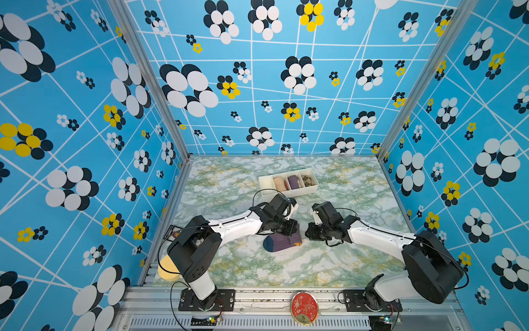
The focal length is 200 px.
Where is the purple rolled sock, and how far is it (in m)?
(293, 179), 1.050 m
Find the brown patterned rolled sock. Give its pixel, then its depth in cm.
(307, 179), 104.8 cm
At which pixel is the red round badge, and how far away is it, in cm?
(304, 308), 70.5 cm
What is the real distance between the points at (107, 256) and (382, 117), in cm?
132.7
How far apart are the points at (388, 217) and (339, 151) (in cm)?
46.9
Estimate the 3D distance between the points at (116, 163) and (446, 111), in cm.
126.0
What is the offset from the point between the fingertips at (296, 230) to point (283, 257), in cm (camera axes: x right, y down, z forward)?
-5.3, 11.1, -0.4
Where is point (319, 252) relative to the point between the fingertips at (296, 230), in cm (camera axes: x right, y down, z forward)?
10.1, 9.6, 1.0
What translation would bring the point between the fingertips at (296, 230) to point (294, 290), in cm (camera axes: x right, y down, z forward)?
-1.5, 21.5, -6.3
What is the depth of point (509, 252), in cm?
59.0
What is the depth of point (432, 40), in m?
0.786
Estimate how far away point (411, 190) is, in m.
0.999
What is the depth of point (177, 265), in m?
0.462
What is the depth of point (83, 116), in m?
0.596
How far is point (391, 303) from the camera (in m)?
0.742
